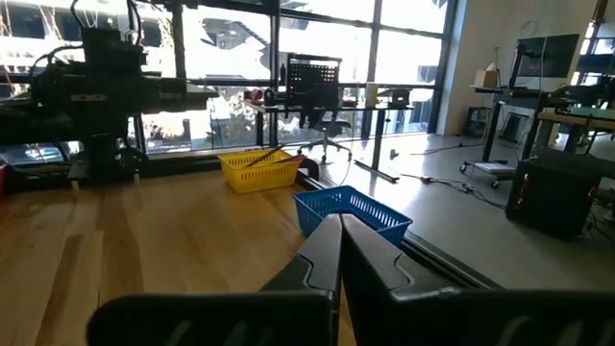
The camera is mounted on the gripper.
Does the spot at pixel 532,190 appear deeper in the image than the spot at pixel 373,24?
no
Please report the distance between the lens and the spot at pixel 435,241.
212 cm
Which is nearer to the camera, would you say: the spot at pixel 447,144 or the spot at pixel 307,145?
the spot at pixel 307,145
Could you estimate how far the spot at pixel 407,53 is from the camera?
470 cm
